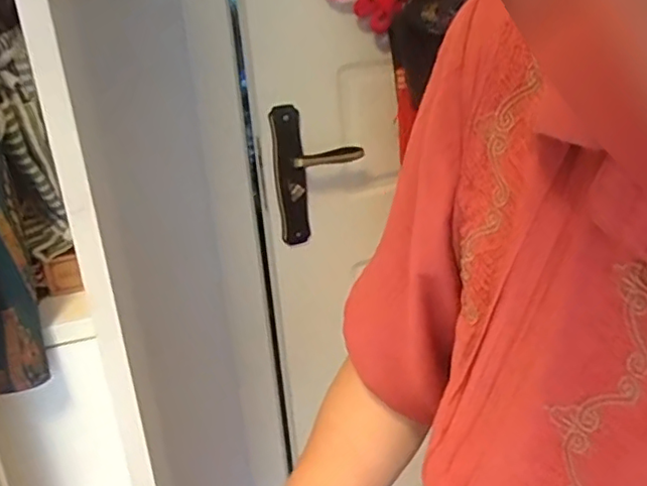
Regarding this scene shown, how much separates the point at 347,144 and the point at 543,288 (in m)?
0.79

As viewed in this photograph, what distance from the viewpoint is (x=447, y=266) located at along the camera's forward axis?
1.000 feet

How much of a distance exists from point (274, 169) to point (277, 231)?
0.10 m

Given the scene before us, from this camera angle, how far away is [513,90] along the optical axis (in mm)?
257

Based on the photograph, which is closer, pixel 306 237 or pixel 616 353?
pixel 616 353

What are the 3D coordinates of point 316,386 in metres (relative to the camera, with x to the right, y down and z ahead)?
(-0.012, 0.261, 1.139)

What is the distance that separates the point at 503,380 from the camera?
0.26 m

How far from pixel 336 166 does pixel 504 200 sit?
2.481ft

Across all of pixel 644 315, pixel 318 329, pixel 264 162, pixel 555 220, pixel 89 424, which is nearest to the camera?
pixel 644 315

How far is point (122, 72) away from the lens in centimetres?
110.4

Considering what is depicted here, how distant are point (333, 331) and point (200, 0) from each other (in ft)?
1.98

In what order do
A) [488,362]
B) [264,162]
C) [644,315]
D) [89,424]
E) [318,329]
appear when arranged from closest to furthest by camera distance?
[644,315] < [488,362] < [89,424] < [264,162] < [318,329]

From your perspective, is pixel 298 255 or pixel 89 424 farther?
pixel 298 255

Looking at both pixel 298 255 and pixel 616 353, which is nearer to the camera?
pixel 616 353

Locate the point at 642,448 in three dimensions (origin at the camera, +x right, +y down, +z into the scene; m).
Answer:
(0.111, 0.072, 0.219)

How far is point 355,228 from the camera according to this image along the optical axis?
1091 mm

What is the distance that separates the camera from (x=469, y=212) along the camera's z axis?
284 millimetres

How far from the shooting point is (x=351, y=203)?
1.07 meters

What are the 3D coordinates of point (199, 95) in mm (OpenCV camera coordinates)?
(-227, -269, 1144)

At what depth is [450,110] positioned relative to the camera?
0.910 feet

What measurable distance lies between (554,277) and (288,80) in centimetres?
81.8

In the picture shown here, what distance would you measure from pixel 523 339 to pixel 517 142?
8.1cm

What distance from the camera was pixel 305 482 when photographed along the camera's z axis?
44.4 cm
